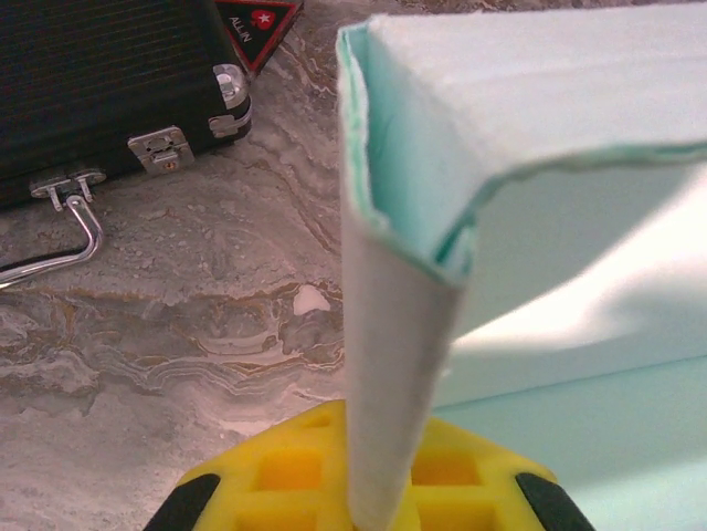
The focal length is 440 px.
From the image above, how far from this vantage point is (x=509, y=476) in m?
0.062

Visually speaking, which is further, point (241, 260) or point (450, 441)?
point (241, 260)

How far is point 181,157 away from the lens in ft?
0.791

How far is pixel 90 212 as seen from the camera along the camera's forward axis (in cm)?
22.8

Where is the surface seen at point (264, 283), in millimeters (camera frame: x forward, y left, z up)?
(260, 56, -10)

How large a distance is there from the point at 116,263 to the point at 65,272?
0.089ft

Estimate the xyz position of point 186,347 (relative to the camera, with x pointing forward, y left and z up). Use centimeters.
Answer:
(24.6, 9.8, -4.6)

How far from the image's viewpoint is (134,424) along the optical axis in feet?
0.767

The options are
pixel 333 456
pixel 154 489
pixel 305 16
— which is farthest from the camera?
pixel 305 16

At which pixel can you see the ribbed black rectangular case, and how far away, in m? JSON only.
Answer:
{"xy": [101, 77], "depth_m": 0.201}

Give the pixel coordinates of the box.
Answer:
(530, 99)

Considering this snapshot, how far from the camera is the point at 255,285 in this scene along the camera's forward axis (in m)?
0.258

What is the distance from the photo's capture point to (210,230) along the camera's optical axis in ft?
0.854

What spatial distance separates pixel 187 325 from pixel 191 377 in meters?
0.029

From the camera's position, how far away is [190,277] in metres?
0.253

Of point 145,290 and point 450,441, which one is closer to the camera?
point 450,441

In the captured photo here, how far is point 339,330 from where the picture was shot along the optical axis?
26.1 centimetres

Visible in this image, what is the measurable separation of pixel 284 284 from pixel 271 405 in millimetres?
70

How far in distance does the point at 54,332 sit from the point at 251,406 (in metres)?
0.115
